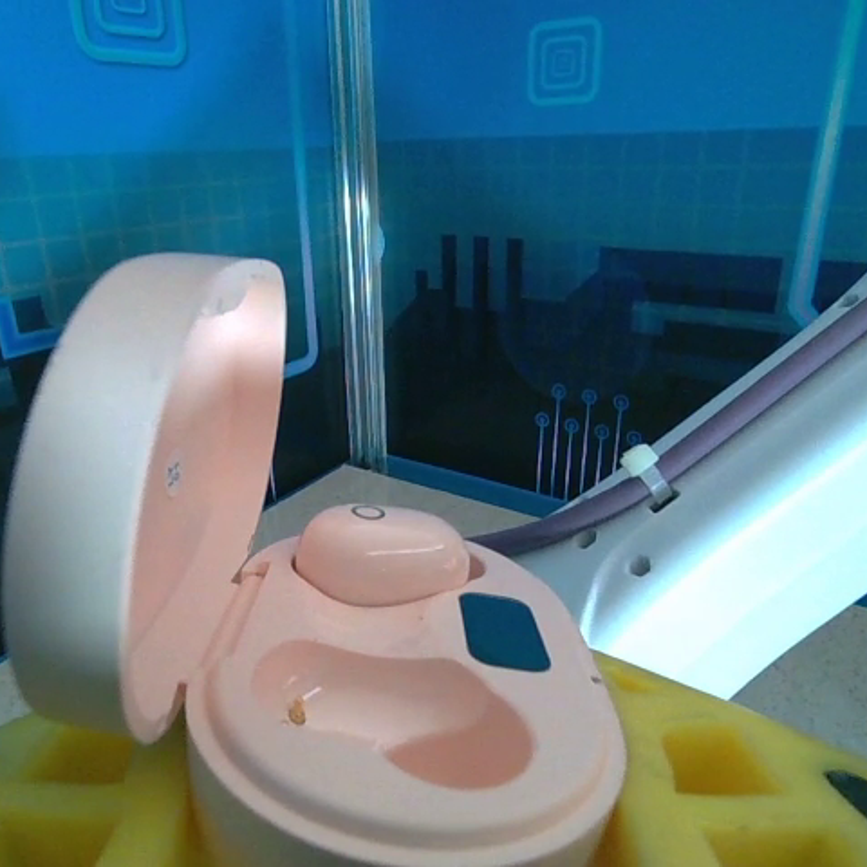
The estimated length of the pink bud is 0.8 in.
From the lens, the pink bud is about 3.1 in away.
